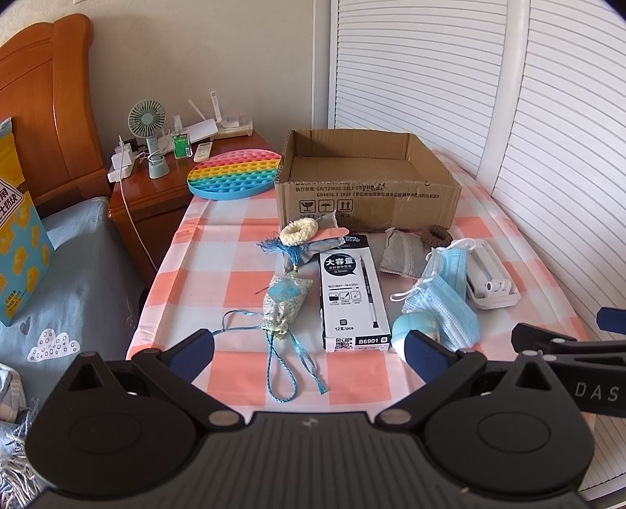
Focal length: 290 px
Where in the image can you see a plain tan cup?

This image doesn't seem to have a plain tan cup in it.

Give a pixel on any tabletop, and its distance along the optical axis in cm.

column 234, row 250, 38 centimeters

Guess how far the brown scrunchie is from the lens. Give it in cm. Roughly is fine. Reply in plain English.

The brown scrunchie appears at a camera distance of 40 centimeters.

The cream scrunchie is how far from the camera? Give it in cm. Roughly is fine. Reply in plain English.

The range from the camera to the cream scrunchie is 33 centimeters.

Give a pixel on the pen box, and its distance along the optical axis in cm.

column 352, row 294, 30 centimeters

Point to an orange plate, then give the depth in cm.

The camera can't see the orange plate from here.

